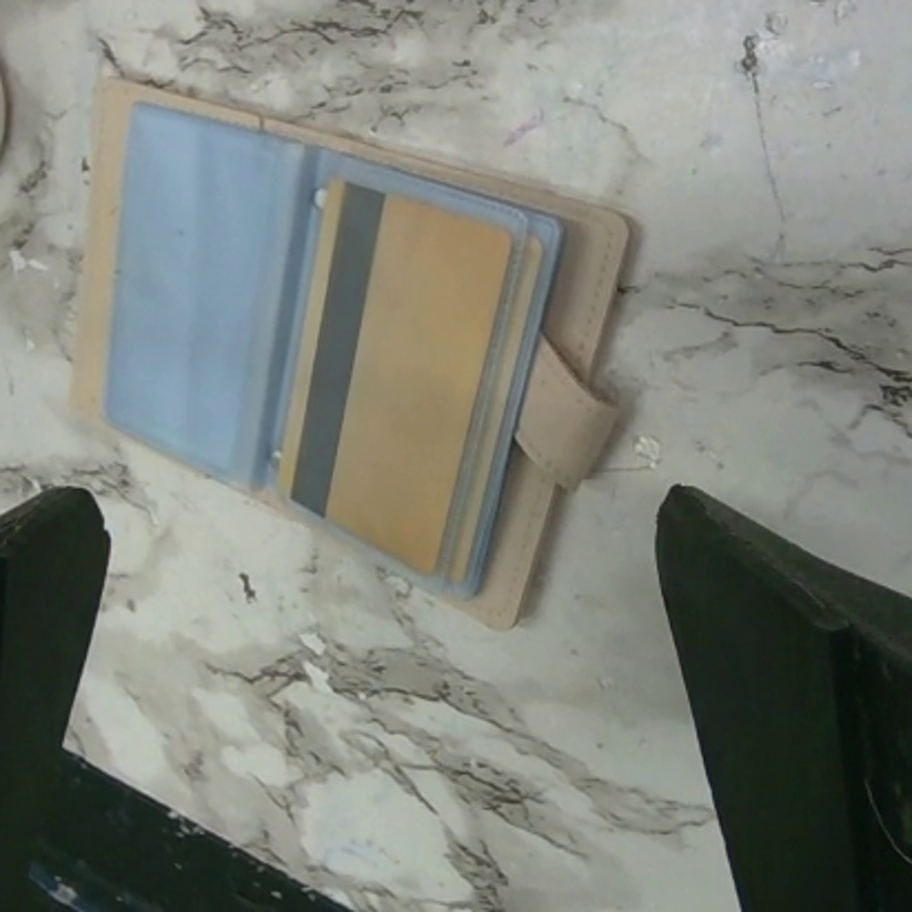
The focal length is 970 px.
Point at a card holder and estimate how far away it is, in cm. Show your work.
Pixel: (347, 291)
Opposite edges: (290, 508), (382, 151)
Span in pixels = √((382 − 290)² + (508 − 151)²) = 369 px
Actual span ≈ 9.6 cm
Depth = focal length × actual span ÷ span in pixels = 970 × 9.6 ÷ 369 = 25.2 cm
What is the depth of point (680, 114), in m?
0.198
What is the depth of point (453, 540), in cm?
22.9
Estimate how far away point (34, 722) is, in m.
0.121
